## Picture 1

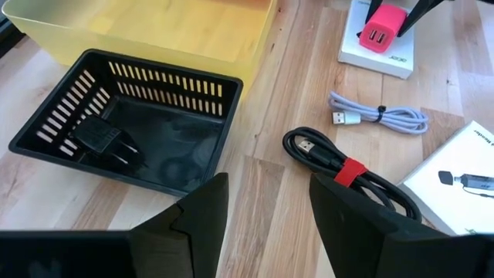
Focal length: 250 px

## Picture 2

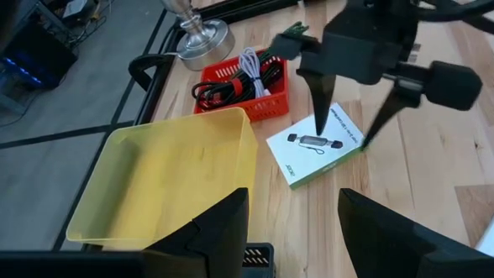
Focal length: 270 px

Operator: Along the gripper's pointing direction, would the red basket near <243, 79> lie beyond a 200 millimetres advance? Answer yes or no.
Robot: Yes
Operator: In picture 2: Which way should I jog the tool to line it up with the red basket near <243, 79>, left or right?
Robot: left
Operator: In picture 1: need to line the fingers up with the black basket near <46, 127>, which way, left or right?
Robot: left
